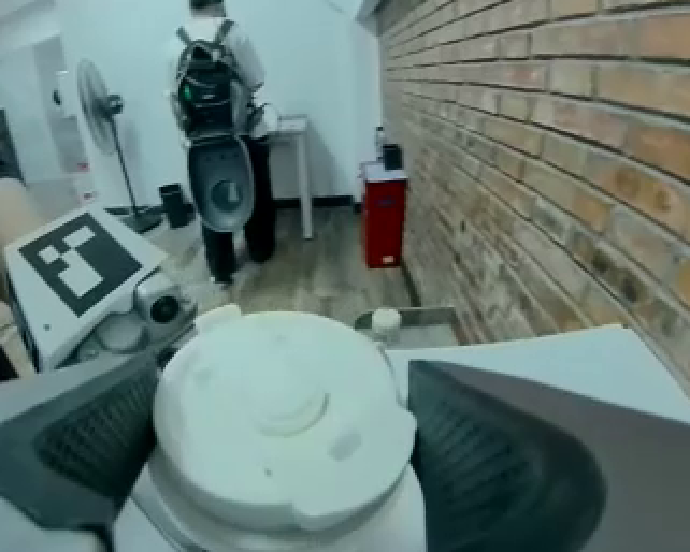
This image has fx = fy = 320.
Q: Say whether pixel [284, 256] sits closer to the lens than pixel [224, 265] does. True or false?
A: False.
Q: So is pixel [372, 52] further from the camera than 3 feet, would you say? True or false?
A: True.
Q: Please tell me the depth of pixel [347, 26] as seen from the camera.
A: About 5.9 feet.
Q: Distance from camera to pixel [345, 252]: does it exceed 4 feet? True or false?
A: True.
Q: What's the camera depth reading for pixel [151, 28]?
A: About 5.6 feet.
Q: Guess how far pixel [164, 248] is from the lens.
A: About 6.8 feet.
